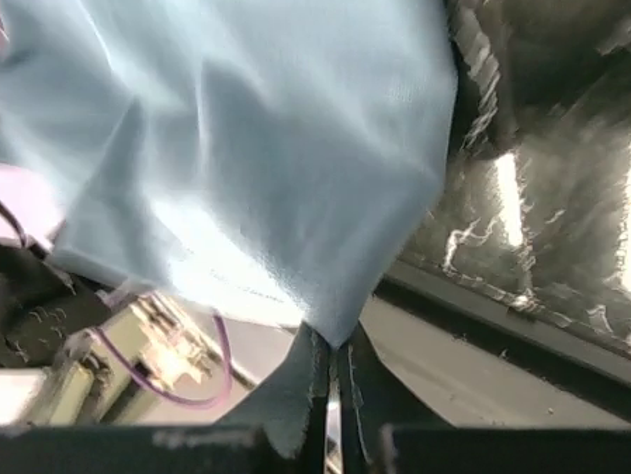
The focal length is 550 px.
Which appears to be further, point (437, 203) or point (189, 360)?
point (189, 360)

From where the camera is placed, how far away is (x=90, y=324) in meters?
0.398

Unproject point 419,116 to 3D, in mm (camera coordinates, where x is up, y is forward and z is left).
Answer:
(27, 123, -23)

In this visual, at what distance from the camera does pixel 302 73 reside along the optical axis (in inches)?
5.59

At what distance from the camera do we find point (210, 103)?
0.169 meters

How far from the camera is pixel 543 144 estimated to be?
0.371ft

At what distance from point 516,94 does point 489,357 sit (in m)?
0.123

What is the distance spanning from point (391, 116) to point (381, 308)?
13.0 centimetres

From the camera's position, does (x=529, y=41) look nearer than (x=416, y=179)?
Yes

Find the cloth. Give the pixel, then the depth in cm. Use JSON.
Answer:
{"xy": [238, 124], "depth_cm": 16.4}

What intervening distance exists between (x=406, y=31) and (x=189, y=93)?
0.100m

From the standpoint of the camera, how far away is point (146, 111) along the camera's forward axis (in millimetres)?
214

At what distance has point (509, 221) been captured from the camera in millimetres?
139

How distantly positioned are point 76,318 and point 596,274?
1.155 feet

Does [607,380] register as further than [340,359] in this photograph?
Yes

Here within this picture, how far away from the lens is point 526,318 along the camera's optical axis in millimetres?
171

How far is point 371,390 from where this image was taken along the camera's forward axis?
9.2cm

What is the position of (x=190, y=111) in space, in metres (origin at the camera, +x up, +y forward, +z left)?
(0.043, 0.193, 0.043)
